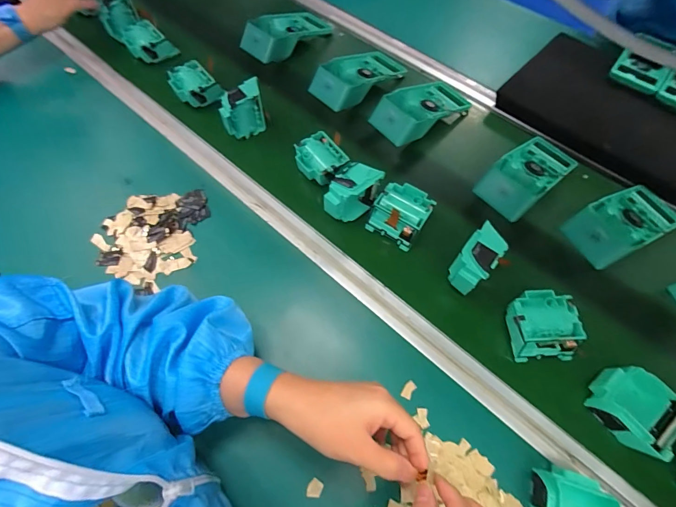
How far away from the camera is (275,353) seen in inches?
16.86

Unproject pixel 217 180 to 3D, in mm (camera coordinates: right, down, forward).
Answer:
(-190, -115, 543)

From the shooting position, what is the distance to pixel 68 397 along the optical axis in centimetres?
25.3

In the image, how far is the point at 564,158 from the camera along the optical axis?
1.897 ft

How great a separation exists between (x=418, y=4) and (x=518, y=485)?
115.5 cm

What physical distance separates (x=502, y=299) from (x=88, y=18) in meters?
0.97

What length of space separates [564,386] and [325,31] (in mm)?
755

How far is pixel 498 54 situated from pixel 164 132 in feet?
3.11

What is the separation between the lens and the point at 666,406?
0.39 m

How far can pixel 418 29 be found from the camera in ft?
3.48

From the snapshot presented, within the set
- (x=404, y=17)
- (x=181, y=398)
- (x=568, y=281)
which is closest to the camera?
(x=181, y=398)

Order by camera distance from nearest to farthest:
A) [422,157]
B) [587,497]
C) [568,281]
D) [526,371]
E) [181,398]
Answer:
[181,398]
[587,497]
[526,371]
[568,281]
[422,157]

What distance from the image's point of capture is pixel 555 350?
0.43 metres

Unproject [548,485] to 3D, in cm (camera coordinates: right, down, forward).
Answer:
(21.2, 23.3, 35.2)

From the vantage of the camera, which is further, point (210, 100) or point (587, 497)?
point (210, 100)

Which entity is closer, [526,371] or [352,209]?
[526,371]

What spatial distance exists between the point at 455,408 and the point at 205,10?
96.7 cm

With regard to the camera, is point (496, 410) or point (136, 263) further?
point (136, 263)

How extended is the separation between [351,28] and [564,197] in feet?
1.79

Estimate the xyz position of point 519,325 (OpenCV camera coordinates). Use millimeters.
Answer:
(218, 87, 420)

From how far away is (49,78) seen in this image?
0.65 metres

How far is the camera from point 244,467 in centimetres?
38.0

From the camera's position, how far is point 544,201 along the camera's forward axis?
1.773 feet
